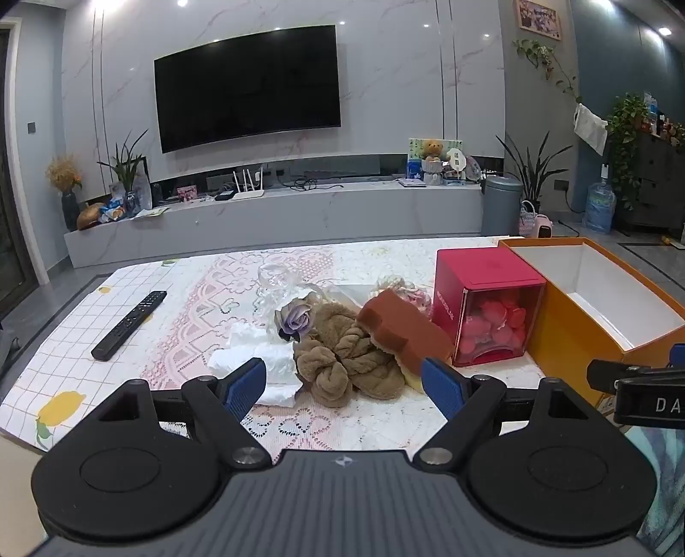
The spot at pixel 381,264 and the spot at pixel 124,97: how much farther off is the second one? Answer in m. Tell me briefly.
About 0.91 meters.

